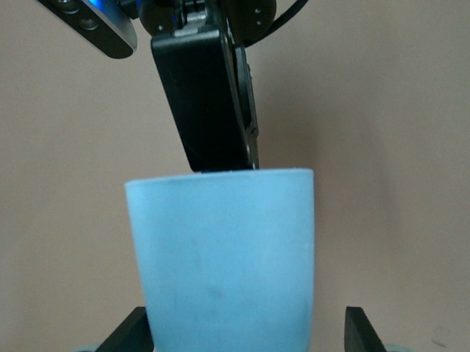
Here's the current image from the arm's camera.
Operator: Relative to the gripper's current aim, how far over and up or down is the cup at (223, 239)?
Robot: 0.2 inches to the left and 2.1 inches up.
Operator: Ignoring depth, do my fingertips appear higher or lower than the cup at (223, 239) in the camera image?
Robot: Lower.
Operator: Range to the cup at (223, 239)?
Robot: Roughly 4.6 inches.
